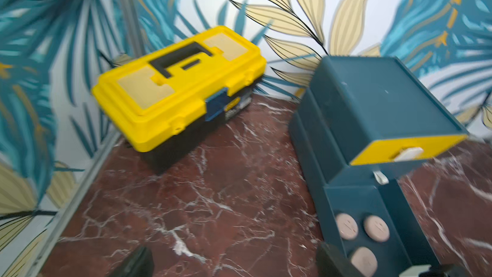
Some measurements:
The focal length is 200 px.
Query: How should I move, left or right, to get my gripper in line with the yellow toolbox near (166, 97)?
Result: Left.
Query: Tell me the along-axis distance from the gripper's tips to the yellow toolbox.
Result: 29.1 centimeters.
